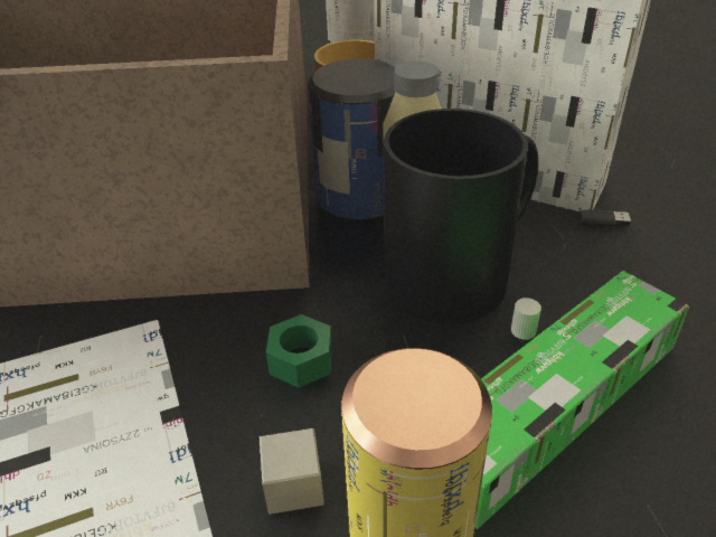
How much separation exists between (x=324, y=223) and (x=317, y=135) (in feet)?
0.240

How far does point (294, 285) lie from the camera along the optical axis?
48.1 cm

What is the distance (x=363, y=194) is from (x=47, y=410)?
268 millimetres

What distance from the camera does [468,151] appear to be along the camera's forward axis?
0.459 metres

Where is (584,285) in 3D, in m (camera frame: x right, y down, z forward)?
(0.162, 0.012, 0.476)

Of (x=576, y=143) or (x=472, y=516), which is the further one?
(x=576, y=143)

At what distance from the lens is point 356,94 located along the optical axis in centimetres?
47.6

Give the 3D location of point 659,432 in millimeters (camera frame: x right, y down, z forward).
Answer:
(171, 93, 379)

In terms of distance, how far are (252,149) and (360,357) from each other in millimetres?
148

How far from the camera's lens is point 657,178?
58.2 centimetres

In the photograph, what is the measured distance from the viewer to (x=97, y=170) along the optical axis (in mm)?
411

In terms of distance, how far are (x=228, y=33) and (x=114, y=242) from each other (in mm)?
299

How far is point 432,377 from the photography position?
0.240 m

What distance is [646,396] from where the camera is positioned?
39.9cm

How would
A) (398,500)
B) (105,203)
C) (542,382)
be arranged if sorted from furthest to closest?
(105,203), (542,382), (398,500)

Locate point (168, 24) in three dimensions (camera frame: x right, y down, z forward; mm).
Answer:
(-183, -236, 643)

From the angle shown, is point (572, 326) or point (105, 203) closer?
point (572, 326)

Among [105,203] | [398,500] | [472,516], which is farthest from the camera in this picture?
[105,203]

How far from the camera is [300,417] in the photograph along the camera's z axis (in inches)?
15.48

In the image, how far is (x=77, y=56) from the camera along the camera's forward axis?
0.658m

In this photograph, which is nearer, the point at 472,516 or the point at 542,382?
the point at 472,516

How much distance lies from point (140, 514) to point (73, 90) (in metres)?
0.236

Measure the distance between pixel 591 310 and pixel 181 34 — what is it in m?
0.473
